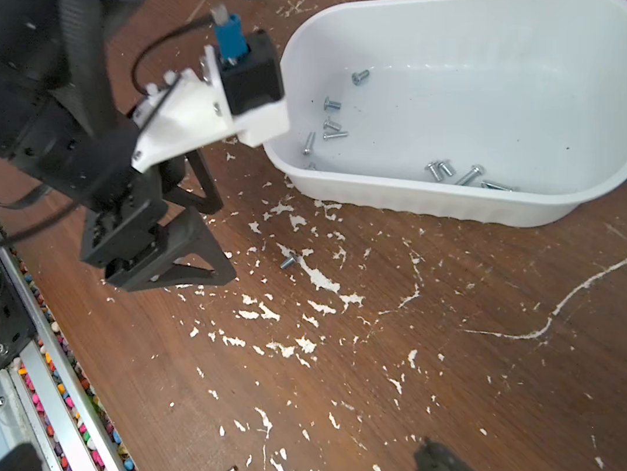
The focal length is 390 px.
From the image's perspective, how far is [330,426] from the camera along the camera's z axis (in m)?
0.303

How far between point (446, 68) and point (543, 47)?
68 mm

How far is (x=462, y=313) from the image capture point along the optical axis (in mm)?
321

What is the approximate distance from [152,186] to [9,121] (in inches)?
2.98

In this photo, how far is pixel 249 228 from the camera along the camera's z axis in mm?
373

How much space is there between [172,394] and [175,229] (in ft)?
0.605

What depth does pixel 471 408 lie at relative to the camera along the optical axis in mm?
298

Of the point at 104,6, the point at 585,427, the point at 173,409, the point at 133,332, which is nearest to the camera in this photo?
the point at 104,6

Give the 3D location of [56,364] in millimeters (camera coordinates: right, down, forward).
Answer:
(-259, 123, 350)

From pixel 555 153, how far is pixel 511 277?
99mm

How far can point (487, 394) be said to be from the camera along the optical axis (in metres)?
0.300

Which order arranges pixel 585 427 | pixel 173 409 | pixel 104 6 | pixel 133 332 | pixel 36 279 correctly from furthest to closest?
pixel 36 279, pixel 133 332, pixel 173 409, pixel 585 427, pixel 104 6

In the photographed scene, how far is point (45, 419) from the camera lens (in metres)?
0.335

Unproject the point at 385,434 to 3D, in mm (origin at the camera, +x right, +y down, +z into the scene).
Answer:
(48, 133, 298)

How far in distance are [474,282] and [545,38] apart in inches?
7.33

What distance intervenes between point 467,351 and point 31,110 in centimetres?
30.5

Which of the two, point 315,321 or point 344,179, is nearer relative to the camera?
point 344,179

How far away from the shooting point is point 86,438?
1.061 ft

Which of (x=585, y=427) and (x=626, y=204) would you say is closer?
(x=585, y=427)

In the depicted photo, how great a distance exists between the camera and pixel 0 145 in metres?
0.141

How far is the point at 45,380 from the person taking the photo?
345mm

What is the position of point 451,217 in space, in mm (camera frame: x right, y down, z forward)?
(103, -12, 343)
